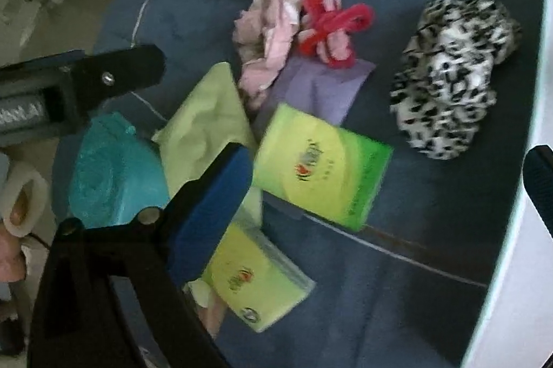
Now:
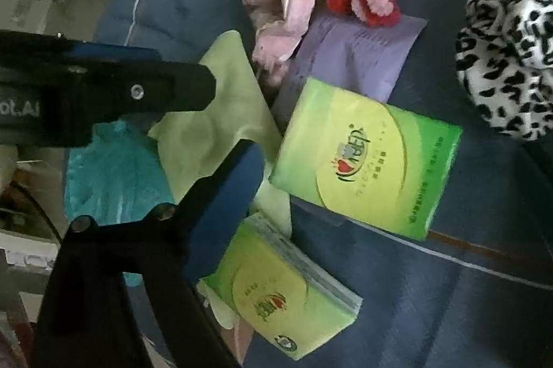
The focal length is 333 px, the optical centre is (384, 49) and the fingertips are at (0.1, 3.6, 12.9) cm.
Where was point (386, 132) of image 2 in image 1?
[334, 146]
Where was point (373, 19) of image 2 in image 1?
[332, 62]
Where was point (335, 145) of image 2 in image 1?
[297, 154]
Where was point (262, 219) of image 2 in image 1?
[240, 211]
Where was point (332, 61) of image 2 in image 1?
[300, 92]
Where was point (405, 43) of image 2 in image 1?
[357, 81]
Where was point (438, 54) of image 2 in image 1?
[383, 91]
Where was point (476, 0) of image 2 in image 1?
[409, 51]
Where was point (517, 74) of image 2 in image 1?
[434, 108]
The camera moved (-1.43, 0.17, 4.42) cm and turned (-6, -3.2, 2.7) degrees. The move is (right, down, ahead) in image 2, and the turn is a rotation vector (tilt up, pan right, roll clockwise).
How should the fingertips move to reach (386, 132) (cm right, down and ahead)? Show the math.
In image 1: (334, 146)
Lens distortion: too large to triangulate
Depth by eye ≈ 11.7 cm
Right of the camera = (x − centre x) × depth / focal length = (386 − 384) × 11.7 / 333 = 0.1 cm
Down from the camera = (y − centre y) × depth / focal length = (132 − 49) × 11.7 / 333 = 2.9 cm
Offset = (right, down, depth) − fingertips = (0.1, 2.9, 11.7) − (0.1, 3.6, 12.9) = (0.0, -0.7, -1.2) cm
Between the fingers? yes
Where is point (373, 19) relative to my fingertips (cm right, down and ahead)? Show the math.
In image 1: (332, 62)
Lens distortion: small
Corrected for the turn = (332, 62) rotated by (6, 3.2, -2.7) degrees = (351, 29)
Disparity in x = 351 − 373 = -22 px
Pixels from centre = 351 − 384 = -33 px
Depth = (focal length × move right − pixels from centre × move ahead) / disparity = (333 × (-1.43) − (-33) × 4.42) / (-22) = (-476.19 − (-145.86)) / (-22) = -330.33 / (-22) = 15.0 cm
Right of the camera = (x − centre x) × depth / focal length = (373 − 384) × 15.0 / 333 = -0.5 cm
Down from the camera = (y − centre y) × depth / focal length = (19 − 49) × 15.0 / 333 = -1.4 cm
Offset = (right, down, depth) − fingertips = (-0.5, -1.4, 15.0) − (0.1, 3.6, 12.9) = (-0.6, -5.0, 2.1) cm
Between the fingers? no
